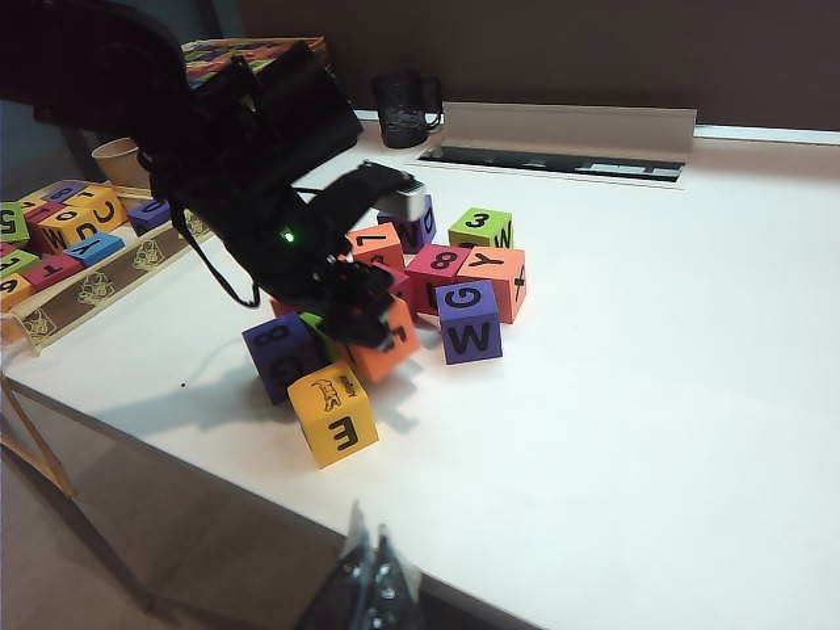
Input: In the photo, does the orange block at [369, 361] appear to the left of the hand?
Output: yes
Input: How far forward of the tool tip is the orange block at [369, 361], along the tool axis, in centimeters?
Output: approximately 30.7 centimeters
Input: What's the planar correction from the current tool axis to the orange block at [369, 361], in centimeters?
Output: 4.2 centimeters to the left, 18.9 centimeters down
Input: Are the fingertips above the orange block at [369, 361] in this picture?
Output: no
